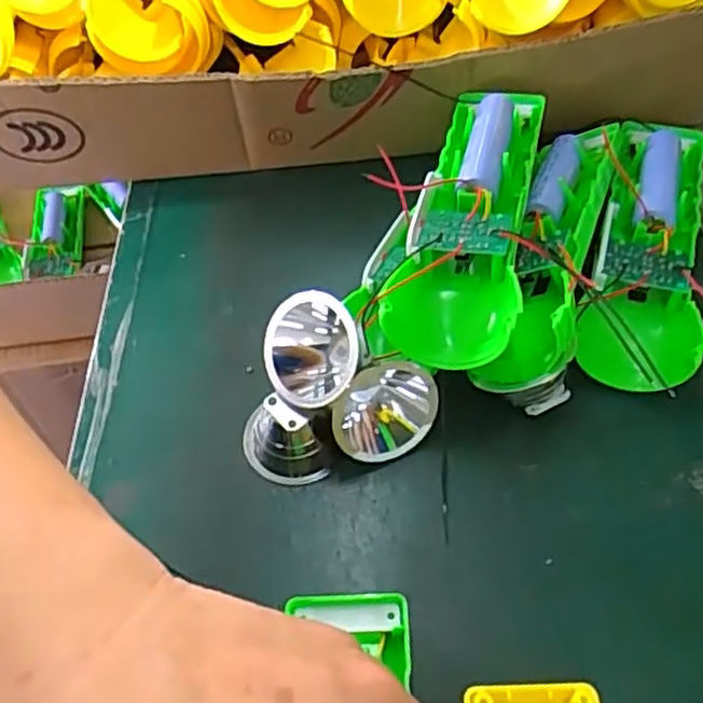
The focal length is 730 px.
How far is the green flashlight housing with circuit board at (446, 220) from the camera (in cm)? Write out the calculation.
Edge pixels: (534, 94), (427, 367)
Real size ≈ 12.6 cm
Size in pixels = √((534 − 427)² + (367 − 94)²) = 293 px
Depth = focal length × real size ÷ size in pixels = 730 × 12.6 ÷ 293 = 31.4 cm
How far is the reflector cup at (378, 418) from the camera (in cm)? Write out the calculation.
Edge pixels: (331, 412), (438, 412)
Real size ≈ 4.4 cm
Size in pixels = 438 − 331 = 107 px
Depth = focal length × real size ÷ size in pixels = 730 × 4.4 ÷ 107 = 30.0 cm
